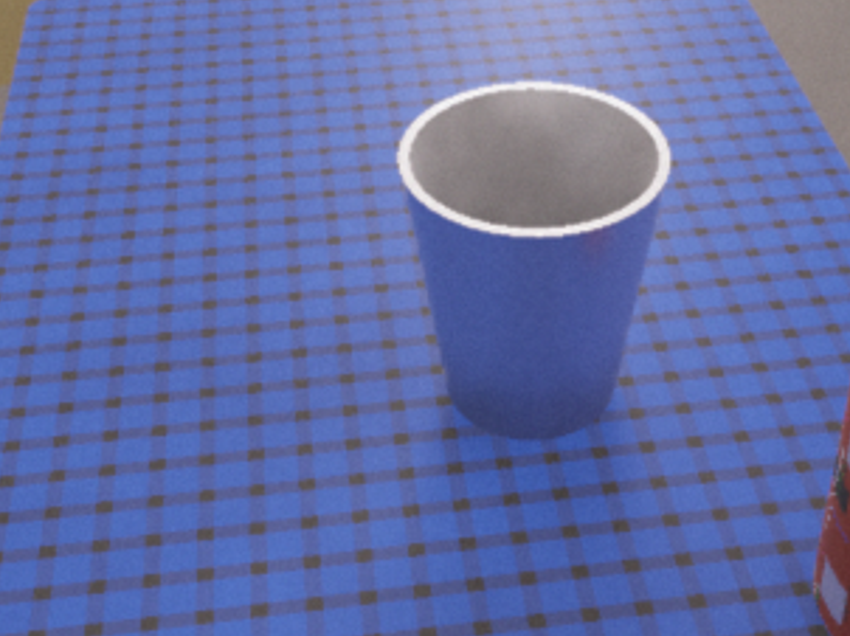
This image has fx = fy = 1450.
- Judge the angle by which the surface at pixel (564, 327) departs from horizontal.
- 82°
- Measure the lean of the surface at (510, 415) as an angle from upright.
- 8°
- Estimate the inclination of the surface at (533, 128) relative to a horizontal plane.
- 82°
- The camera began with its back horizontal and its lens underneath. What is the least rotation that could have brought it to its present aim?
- 50°
